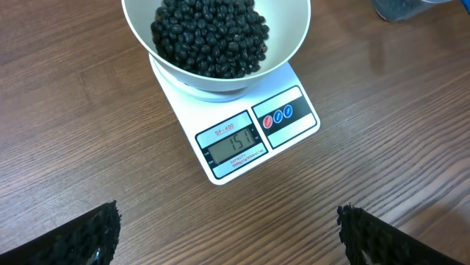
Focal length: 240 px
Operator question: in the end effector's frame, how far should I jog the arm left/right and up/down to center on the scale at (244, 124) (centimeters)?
It's 1.0 centimeters right and 3.9 centimeters down in the gripper's frame.
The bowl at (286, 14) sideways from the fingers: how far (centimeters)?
Should be 5.4 centimeters right.
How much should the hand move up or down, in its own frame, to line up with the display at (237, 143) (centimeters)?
Move the gripper 5.6 centimeters down.
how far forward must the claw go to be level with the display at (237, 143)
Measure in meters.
Approximately 0.166 meters.
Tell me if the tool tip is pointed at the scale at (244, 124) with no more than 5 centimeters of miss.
Yep
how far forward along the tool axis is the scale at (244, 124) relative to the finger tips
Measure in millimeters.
179 millimeters from the fingertips.
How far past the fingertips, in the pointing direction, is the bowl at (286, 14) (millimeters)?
That'd be 210 millimeters.
